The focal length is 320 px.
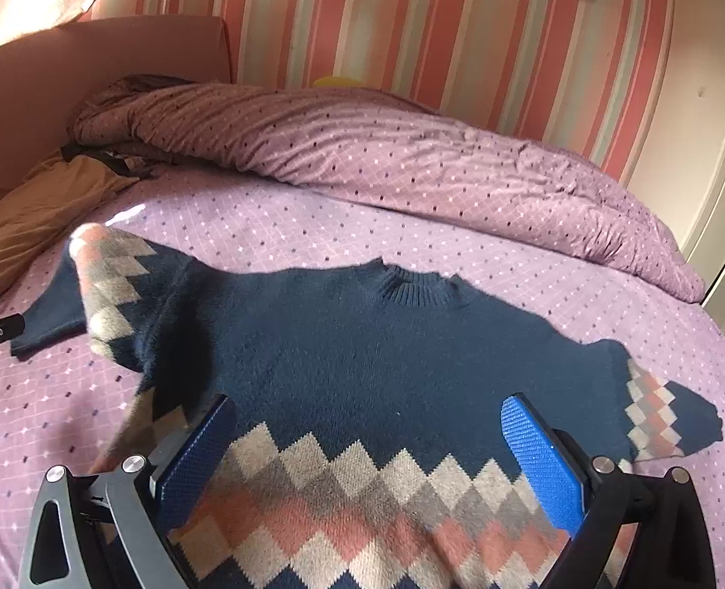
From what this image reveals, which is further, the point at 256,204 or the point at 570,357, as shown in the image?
the point at 256,204

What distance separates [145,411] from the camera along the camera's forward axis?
224 millimetres

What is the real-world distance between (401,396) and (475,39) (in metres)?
1.53

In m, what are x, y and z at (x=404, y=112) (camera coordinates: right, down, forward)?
(0.098, -0.434, 0.680)

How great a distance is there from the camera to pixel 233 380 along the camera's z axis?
11.26 inches

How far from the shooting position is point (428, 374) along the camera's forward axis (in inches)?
13.01

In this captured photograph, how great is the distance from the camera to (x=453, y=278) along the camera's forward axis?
46.0 centimetres

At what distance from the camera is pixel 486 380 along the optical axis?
329mm

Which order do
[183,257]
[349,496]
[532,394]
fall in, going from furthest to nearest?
[183,257], [532,394], [349,496]

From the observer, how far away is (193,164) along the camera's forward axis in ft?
2.28

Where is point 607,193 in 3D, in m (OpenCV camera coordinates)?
(0.739, -0.313, 0.736)

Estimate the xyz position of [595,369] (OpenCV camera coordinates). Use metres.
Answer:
(0.319, 0.100, 0.349)

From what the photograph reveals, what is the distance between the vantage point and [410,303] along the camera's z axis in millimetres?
413

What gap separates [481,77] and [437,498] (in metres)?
1.57

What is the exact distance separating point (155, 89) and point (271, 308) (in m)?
0.93

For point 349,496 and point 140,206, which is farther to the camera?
point 140,206

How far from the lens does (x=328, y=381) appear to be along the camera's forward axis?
306mm

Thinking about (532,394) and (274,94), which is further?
(274,94)

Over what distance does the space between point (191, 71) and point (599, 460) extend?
1.64m

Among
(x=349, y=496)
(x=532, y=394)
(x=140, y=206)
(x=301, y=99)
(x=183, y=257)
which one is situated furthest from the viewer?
(x=301, y=99)

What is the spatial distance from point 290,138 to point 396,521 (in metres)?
0.66

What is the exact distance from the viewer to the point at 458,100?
1263mm

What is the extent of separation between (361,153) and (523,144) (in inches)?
19.53
